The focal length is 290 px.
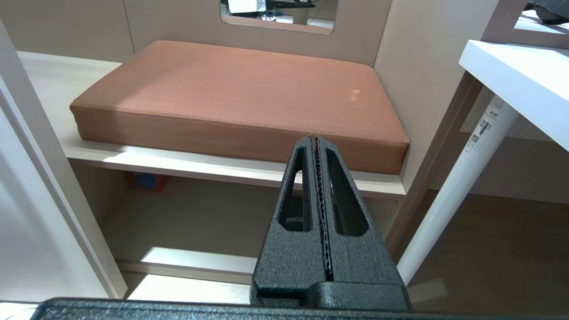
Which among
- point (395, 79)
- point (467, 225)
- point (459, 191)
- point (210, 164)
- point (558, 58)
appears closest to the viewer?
point (558, 58)

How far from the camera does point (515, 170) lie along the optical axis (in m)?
1.099

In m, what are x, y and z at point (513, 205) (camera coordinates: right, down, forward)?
(0.895, 0.166, 1.092)

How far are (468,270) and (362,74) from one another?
27.78 inches

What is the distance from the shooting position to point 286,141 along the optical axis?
0.562 meters

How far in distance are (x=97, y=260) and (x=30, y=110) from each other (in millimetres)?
345

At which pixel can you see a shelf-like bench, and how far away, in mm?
(214, 167), 566 mm

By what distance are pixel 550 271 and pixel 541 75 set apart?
0.979m

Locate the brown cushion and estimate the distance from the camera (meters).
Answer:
(240, 89), 0.636 meters

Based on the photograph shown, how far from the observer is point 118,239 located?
788 millimetres

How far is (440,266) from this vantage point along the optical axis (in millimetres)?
893

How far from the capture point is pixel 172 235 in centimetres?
81.9

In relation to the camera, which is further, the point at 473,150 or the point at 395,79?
the point at 395,79

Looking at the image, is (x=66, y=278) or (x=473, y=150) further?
(x=66, y=278)

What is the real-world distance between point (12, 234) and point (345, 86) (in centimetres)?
77.2

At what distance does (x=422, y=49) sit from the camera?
21.60 inches

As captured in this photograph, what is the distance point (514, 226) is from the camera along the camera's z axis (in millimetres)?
1024

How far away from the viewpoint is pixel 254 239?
839mm

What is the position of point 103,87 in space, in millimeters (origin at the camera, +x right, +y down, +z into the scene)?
(-378, -157, 580)
